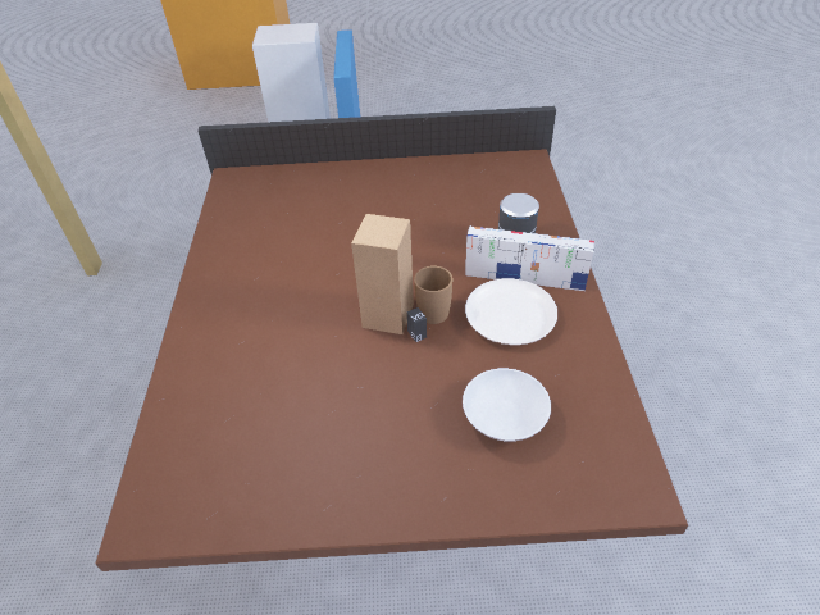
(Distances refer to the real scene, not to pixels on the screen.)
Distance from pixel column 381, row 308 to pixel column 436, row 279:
12.1 centimeters
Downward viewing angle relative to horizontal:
45 deg
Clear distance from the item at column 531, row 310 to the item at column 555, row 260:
1.2 centimeters
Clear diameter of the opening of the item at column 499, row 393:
13.0 centimeters
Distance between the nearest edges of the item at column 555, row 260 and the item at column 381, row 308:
12.6 centimeters
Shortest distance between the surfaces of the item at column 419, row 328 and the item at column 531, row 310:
7.8 centimeters
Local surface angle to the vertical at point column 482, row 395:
58 deg
